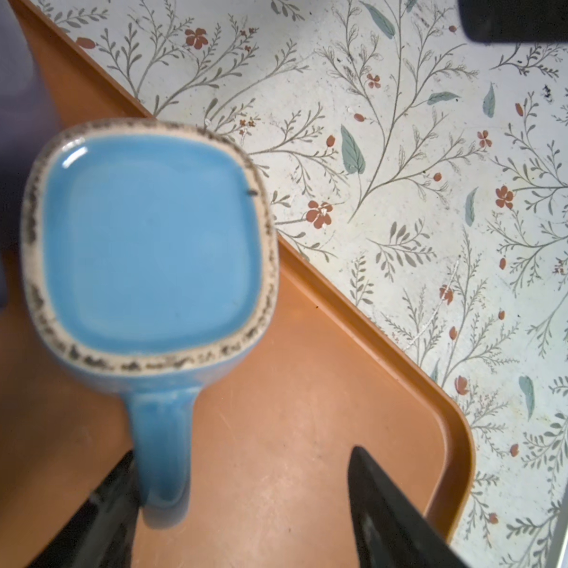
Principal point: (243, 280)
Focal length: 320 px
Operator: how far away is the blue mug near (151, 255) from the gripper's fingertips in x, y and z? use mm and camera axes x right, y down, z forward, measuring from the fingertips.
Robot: (-18, -56, -28)
